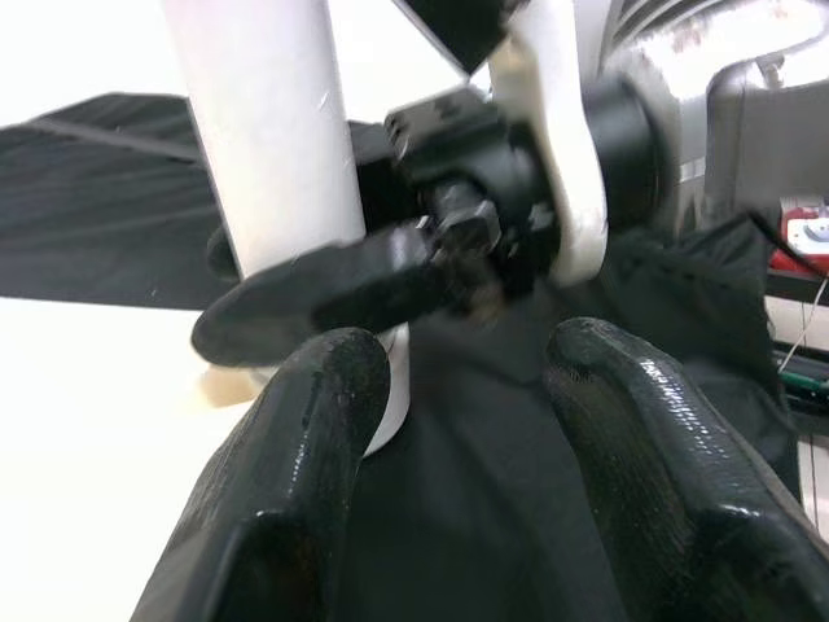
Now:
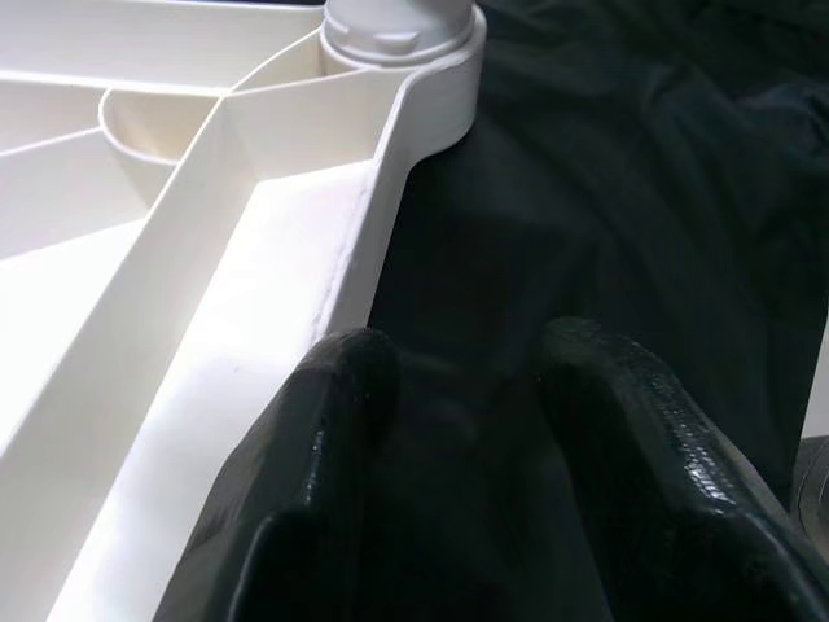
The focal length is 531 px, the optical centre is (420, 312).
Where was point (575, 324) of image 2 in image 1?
on the gripper
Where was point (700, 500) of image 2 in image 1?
on the gripper
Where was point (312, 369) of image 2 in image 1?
on the gripper
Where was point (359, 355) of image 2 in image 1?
on the gripper
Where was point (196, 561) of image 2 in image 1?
on the gripper
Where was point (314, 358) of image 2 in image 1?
on the gripper
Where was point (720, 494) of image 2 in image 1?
on the gripper
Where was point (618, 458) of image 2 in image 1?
on the gripper
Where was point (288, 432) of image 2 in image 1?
on the gripper
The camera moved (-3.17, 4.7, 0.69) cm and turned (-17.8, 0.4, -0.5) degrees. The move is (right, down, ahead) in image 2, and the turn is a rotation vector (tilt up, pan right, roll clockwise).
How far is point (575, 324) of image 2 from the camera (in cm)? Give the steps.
Same point in image 1: it moves with the camera, so can't triangulate
Depth: about 9.2 cm
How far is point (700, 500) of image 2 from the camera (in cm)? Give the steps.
Same point in image 1: it moves with the camera, so can't triangulate
Depth: about 5.6 cm
